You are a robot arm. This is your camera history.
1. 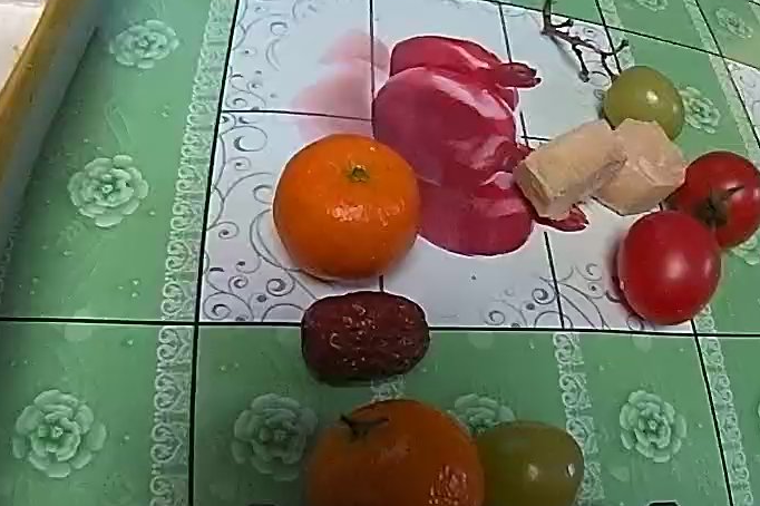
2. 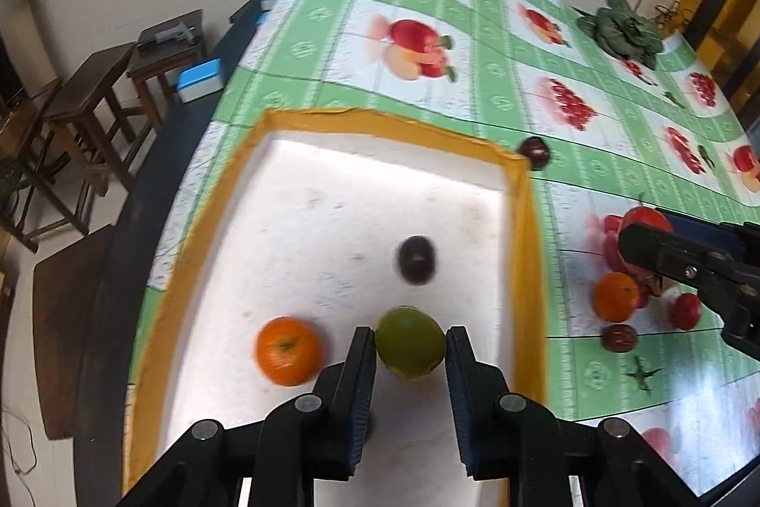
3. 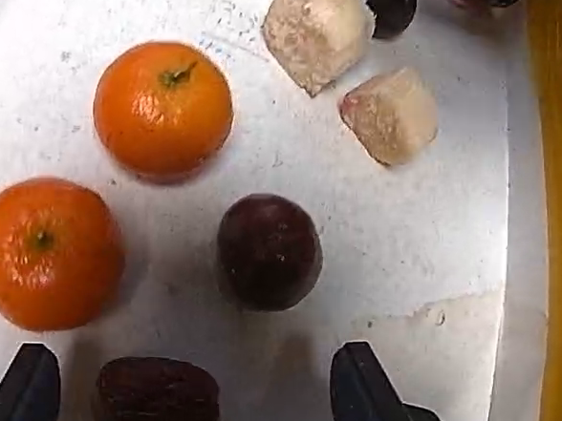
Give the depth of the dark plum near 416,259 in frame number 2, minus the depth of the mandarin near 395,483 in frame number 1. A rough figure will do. 73 mm
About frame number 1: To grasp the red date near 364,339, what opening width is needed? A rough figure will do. 21 mm
